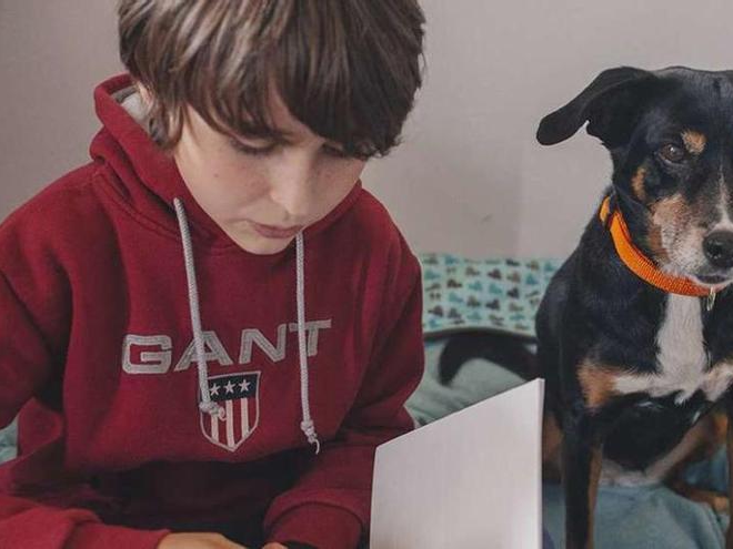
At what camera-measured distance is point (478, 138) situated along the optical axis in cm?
186

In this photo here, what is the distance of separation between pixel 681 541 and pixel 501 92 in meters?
0.80

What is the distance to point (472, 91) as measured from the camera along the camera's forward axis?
1819 millimetres

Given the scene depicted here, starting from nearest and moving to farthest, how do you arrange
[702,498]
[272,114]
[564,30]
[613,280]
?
[272,114] → [613,280] → [702,498] → [564,30]

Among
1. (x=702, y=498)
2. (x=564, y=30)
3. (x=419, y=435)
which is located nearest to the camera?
(x=419, y=435)

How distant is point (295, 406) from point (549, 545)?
0.29 m

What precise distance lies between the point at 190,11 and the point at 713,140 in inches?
21.6

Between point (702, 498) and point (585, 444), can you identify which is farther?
point (702, 498)

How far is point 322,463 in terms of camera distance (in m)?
1.14

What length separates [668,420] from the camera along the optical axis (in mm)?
1255

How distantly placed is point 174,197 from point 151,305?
4.2 inches

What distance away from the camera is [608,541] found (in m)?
1.38

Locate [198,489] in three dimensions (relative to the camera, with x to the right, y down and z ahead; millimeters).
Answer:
(-172, 220, 1141)

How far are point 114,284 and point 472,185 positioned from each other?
100 centimetres

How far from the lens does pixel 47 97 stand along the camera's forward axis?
178cm

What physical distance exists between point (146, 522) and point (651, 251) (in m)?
0.59

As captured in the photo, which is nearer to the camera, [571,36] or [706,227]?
[706,227]

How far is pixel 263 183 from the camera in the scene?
2.79 feet

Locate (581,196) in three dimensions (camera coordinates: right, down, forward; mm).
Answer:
(370, -134, 1894)

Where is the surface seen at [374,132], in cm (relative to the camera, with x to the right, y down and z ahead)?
(1, -11, 82)

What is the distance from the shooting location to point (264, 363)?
107cm

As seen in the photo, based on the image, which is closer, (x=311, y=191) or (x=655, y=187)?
(x=311, y=191)

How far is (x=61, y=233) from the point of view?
3.14 ft
